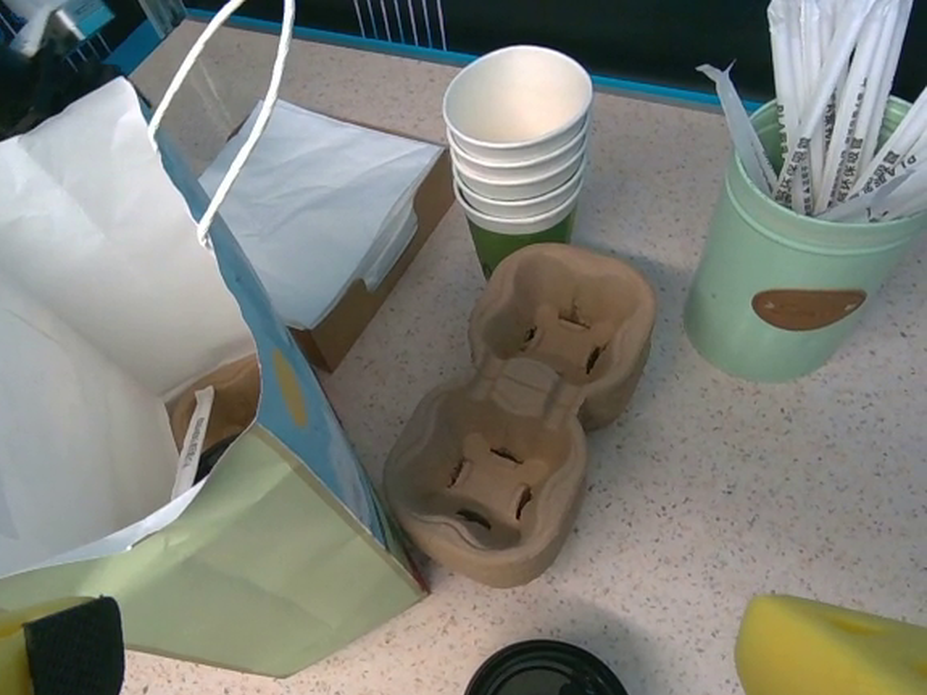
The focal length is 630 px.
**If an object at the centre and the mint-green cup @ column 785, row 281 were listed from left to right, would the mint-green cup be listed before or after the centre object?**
After.

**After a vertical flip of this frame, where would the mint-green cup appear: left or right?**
Right.

